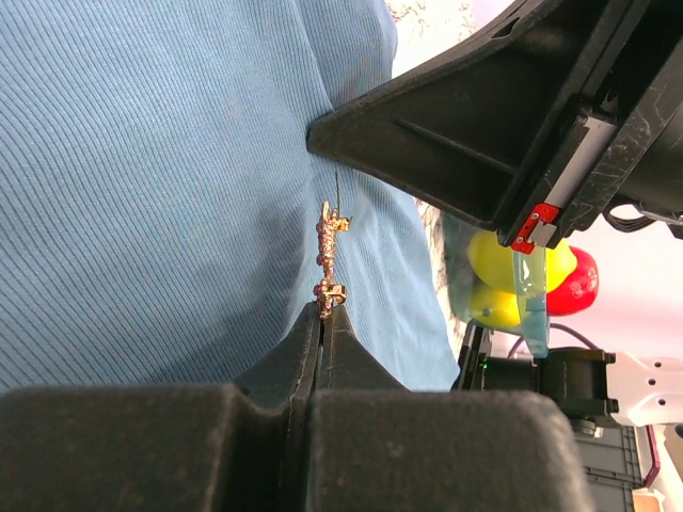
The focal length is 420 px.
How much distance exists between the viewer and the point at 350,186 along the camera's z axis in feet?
0.649

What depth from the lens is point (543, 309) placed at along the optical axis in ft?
1.093

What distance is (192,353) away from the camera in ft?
0.382

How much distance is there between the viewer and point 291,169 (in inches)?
6.18

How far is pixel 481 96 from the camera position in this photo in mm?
142

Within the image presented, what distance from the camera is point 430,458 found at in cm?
3.0

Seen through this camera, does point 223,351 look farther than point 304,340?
Yes

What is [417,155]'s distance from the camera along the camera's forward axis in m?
0.158

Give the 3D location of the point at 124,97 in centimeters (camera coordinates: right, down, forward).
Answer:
(-5.1, -3.8, 9.6)

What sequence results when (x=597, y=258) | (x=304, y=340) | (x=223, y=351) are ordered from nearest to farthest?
(x=304, y=340) → (x=223, y=351) → (x=597, y=258)

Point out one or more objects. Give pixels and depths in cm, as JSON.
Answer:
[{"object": "clothing", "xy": [160, 181], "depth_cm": 10.6}, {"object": "brooch", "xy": [330, 251], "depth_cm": 12.9}]

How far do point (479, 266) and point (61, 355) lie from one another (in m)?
0.341

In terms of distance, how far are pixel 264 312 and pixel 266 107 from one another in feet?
0.230

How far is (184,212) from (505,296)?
334mm

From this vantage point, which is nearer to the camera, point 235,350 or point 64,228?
point 64,228

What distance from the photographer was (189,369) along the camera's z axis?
0.378 ft

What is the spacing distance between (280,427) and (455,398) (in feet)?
0.073

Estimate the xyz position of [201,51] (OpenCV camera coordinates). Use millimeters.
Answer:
(-40, -59, 116)
